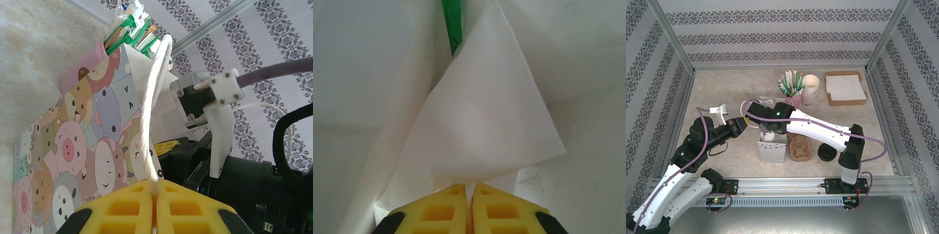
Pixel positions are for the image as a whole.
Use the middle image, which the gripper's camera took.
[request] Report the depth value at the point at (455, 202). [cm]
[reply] Depth: 7 centimeters.
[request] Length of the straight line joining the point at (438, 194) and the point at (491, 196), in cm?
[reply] Best guess: 2 centimeters.
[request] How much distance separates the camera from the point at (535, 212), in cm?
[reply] The camera is 6 centimeters from the point at (535, 212).
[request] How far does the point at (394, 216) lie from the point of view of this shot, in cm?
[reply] Approximately 6 centimeters.
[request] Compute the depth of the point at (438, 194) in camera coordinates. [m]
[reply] Somewhere near 0.08 meters.
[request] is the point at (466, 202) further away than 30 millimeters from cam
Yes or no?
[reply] yes
